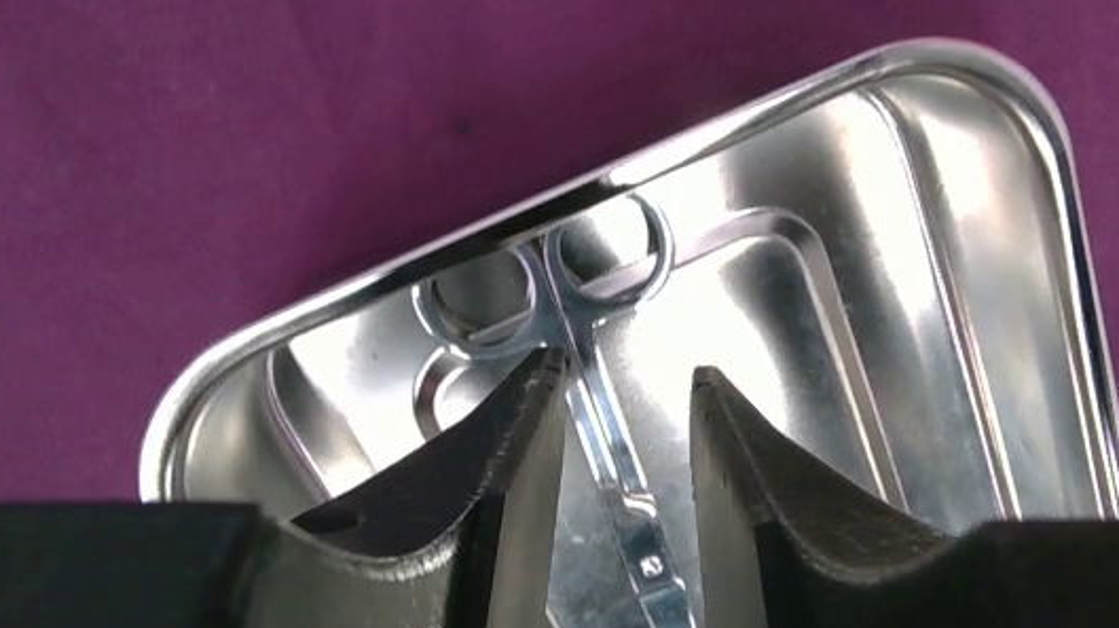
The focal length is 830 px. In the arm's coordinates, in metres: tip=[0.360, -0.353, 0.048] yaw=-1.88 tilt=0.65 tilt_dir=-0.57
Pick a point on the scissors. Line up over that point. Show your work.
Scissors: at (565, 316)
Going straight down, the gripper lands at: (600, 329)
Gap right in the picture ≈ -0.008 m
Gap up in the picture ≈ 0.004 m
Picture right, in the arm's axes = (cos(yaw), sin(yaw)) = (cos(-1.88), sin(-1.88)) = (-0.304, -0.953)
Picture up, in the arm's axes = (-sin(yaw), cos(yaw)) = (0.953, -0.304)
Move = gap right · picture right + gap up · picture up = -0.008 · (-0.304, -0.953) + 0.004 · (0.953, -0.304) = (0.006, 0.006) m
New position = tip + move = (0.360, -0.353) + (0.006, 0.006) = (0.366, -0.347) m
Length of the move = √(0.006² + 0.006²) = 0.008 m
Lined up before the move (within 0.02 m)? 0.008 < 0.02, so yes
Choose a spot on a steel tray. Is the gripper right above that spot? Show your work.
Steel tray: at (861, 242)
Going straight down, the gripper lands at: (600, 329)
Gap right in the picture ≈ 0.058 m
Gap up in the picture ≈ 0.019 m
Picture right, in the arm's axes = (cos(yaw), sin(yaw)) = (cos(-1.88), sin(-1.88)) = (-0.304, -0.953)
Picture up, in the arm's axes = (-sin(yaw), cos(yaw)) = (0.953, -0.304)
Move = gap right · picture right + gap up · picture up = 0.058 · (-0.304, -0.953) + 0.019 · (0.953, -0.304) = (0.000, -0.061) m
New position = tip + move = (0.360, -0.353) + (0.000, -0.061) = (0.360, -0.414) m
Length of the move = √(0.000² + (-0.061)²) = 0.061 m
Lined up (within 0.02 m)? 0.061 ≥ 0.02, so no
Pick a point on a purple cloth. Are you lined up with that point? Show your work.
Purple cloth: at (284, 15)
Going straight down, the gripper lands at: (600, 329)
Gap right in the picture ≈ -0.059 m
Gap up in the picture ≈ 0.063 m
Picture right, in the arm's axes = (cos(yaw), sin(yaw)) = (cos(-1.88), sin(-1.88)) = (-0.304, -0.953)
Picture up, in the arm's axes = (-sin(yaw), cos(yaw)) = (0.953, -0.304)
Move = gap right · picture right + gap up · picture up = -0.059 · (-0.304, -0.953) + 0.063 · (0.953, -0.304) = (0.078, 0.037) m
New position = tip + move = (0.360, -0.353) + (0.078, 0.037) = (0.438, -0.316) m
Length of the move = √(0.078² + 0.037²) = 0.086 m
Lined up (within 0.02 m)? 0.086 ≥ 0.02, so no
